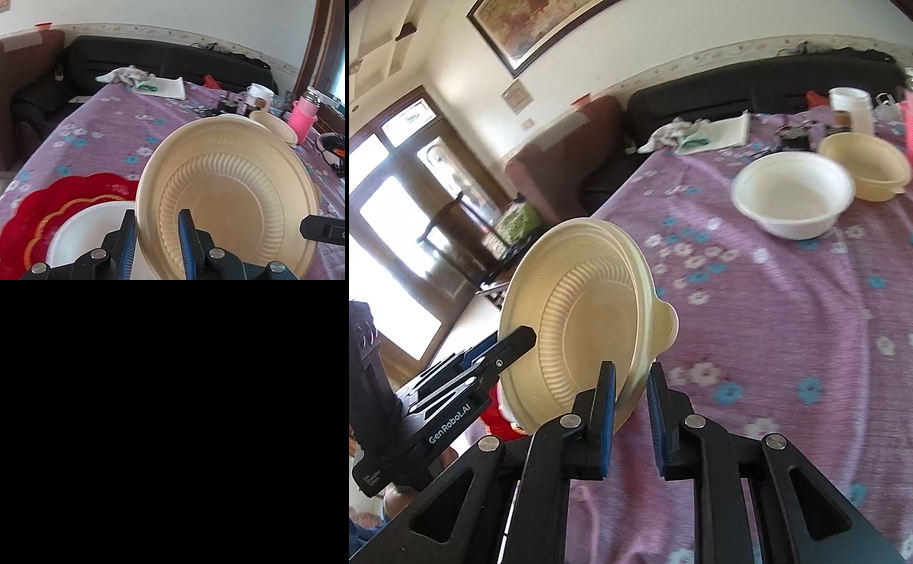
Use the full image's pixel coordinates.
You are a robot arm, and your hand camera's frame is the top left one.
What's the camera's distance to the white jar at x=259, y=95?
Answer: 597 mm
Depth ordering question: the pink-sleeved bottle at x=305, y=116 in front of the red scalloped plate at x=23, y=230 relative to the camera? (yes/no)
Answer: No
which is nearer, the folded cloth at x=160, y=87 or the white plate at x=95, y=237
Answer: The white plate
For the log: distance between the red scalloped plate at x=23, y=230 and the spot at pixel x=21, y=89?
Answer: 1368 mm
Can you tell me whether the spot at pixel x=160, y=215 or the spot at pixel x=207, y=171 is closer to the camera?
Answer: The spot at pixel x=160, y=215
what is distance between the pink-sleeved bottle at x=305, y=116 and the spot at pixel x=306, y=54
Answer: 1451 mm
